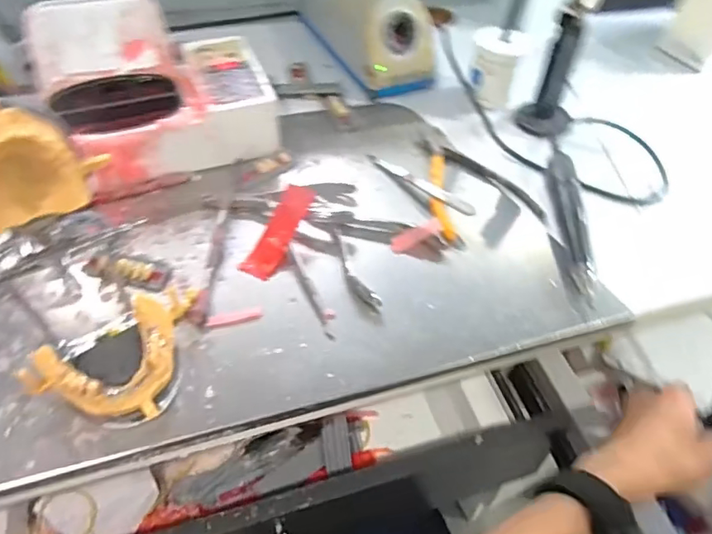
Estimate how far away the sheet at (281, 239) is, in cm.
42.7
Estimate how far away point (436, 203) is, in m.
0.485
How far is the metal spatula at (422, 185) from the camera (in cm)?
49.1
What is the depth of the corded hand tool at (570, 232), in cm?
46.5
